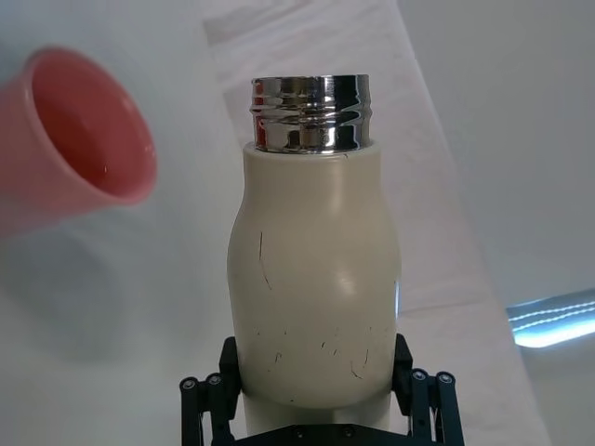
[request] depth from camera for the spot at pixel (21,22)
[reply] about 239mm
[request] Which is nearest the camera out of the spot at pixel (348,175) and the spot at pixel (198,209)?
[reply] the spot at pixel (348,175)
[request] Where along the depth axis is the spot at pixel (512,336), counting from the camera?
[reply] about 533mm
